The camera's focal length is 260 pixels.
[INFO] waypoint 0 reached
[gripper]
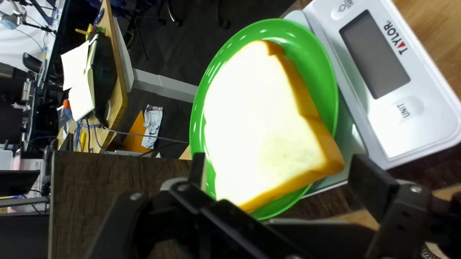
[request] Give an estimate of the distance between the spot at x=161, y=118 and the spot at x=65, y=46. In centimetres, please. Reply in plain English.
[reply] My estimate is 190.8 cm.
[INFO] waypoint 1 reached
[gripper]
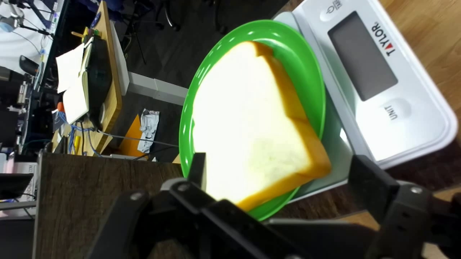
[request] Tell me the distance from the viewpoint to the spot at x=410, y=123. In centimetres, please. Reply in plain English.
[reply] Approximately 15.0 cm.
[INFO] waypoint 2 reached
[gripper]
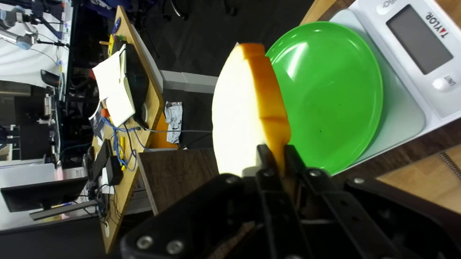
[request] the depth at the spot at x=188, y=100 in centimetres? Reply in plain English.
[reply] About 265.7 cm.
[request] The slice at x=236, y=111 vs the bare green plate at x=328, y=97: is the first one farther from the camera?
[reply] No
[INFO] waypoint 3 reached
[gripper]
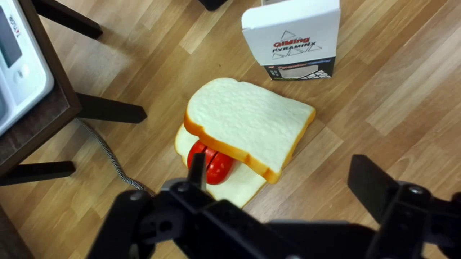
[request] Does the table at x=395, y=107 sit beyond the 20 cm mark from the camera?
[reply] Yes
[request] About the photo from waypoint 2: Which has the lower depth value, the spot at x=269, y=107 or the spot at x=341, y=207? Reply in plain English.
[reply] The spot at x=341, y=207, it seems.
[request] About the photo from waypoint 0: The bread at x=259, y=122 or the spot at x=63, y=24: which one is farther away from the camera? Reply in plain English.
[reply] I think the spot at x=63, y=24.
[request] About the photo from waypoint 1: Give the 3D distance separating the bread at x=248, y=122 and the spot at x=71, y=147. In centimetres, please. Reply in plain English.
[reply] Just about 131.5 cm.
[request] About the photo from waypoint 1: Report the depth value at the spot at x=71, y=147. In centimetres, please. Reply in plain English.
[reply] It's roughly 125.5 cm from the lens.
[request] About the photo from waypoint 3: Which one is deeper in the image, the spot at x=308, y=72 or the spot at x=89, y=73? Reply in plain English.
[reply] The spot at x=89, y=73 is deeper.
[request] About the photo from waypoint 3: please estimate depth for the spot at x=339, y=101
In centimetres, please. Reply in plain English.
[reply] It's 31.5 cm away.
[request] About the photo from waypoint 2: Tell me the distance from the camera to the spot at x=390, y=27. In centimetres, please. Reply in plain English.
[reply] Roughly 24.6 cm from the viewpoint.
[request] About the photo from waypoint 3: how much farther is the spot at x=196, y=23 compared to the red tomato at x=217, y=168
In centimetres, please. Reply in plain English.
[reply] 8.7 cm, approximately.
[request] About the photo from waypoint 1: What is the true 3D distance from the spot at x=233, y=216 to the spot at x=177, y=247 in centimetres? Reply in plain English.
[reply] About 35.6 cm.
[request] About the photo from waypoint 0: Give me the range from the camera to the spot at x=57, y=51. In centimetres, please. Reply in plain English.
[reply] It's about 344.2 cm away.
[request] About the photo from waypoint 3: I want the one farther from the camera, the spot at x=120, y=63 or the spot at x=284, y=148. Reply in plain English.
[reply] The farther one is the spot at x=120, y=63.
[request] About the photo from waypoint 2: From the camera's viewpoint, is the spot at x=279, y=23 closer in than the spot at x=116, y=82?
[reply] No
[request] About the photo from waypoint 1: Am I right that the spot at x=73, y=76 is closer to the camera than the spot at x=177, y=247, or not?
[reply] No
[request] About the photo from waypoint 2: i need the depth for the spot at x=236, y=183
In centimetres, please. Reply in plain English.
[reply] I'd estimate 11.8 cm.
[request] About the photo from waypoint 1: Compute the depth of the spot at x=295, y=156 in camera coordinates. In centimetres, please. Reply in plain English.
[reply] 15.4 cm from the camera.
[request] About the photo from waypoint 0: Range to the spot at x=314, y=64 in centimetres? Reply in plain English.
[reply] About 19.0 cm from the camera.
